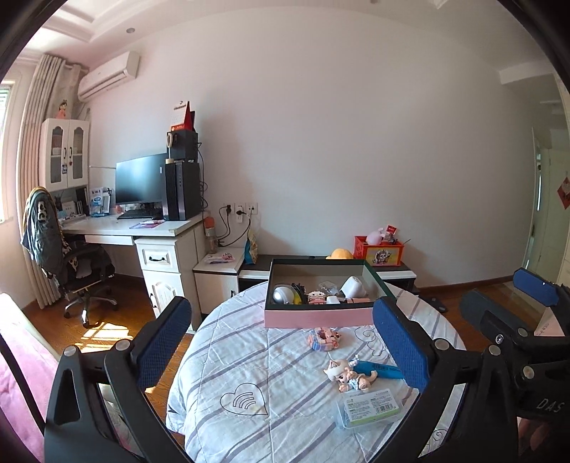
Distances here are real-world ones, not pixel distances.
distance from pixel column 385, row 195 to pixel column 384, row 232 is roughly 0.28 meters
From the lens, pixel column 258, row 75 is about 1.33 meters away.
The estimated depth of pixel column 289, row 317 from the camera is 0.41 meters.
